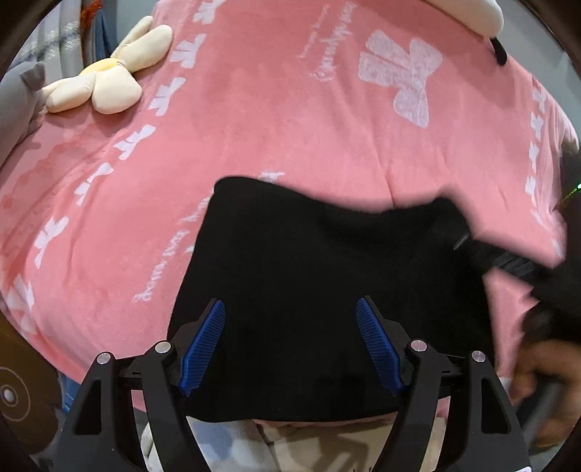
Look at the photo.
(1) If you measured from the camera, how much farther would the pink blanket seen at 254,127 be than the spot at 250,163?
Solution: approximately 55mm
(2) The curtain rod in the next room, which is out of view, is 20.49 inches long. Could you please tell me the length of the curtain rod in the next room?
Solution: 20.49 inches
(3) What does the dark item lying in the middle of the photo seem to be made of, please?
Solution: Soft black fabric
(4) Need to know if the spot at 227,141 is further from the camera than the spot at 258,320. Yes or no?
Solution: yes
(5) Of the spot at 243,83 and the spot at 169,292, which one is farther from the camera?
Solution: the spot at 243,83
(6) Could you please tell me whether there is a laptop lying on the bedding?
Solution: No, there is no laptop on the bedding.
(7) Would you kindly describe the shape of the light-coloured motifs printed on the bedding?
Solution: Bow-like shapes
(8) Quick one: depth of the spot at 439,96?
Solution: approximately 396mm
